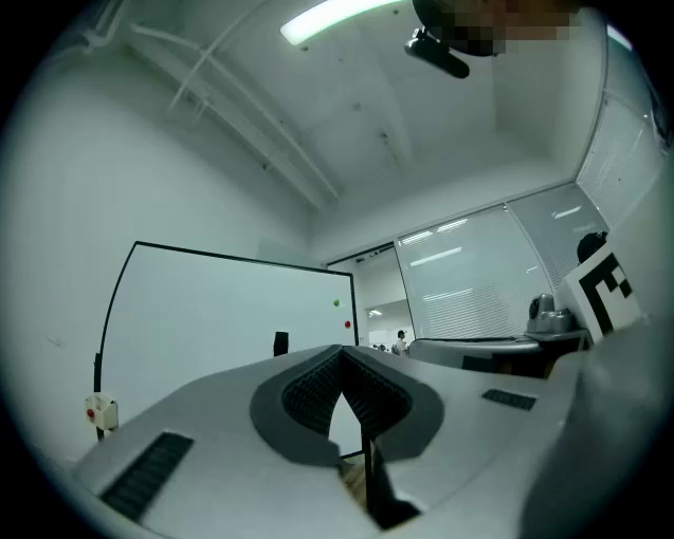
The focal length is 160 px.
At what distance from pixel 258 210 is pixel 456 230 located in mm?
2248

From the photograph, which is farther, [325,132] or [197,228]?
[325,132]

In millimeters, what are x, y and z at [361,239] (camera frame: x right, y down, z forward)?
(318, -396, 2048)

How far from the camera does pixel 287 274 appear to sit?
29.31 inches

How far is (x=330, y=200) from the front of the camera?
8.661 ft

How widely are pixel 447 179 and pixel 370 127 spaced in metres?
1.203

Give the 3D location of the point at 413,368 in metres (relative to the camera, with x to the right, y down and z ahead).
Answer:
(0.039, 0.051, 0.070)

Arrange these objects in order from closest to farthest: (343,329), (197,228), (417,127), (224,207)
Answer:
(343,329) → (197,228) → (224,207) → (417,127)

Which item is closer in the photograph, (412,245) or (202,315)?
(202,315)

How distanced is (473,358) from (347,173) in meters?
2.740

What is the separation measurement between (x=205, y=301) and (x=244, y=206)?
1444 millimetres

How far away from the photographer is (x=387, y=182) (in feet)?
7.000

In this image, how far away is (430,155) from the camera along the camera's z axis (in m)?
1.884

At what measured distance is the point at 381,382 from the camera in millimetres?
65

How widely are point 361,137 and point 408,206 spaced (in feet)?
3.817

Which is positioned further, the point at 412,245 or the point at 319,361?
the point at 412,245

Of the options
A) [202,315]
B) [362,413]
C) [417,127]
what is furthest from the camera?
[417,127]

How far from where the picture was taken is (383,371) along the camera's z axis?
70mm

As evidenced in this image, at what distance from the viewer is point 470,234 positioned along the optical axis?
1.306 meters

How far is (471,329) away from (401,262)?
925 millimetres

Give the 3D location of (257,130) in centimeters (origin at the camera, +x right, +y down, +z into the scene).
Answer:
(-93.2, -162.4, 139.5)

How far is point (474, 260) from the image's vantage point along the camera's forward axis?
1.233m

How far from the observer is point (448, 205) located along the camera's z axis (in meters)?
1.545
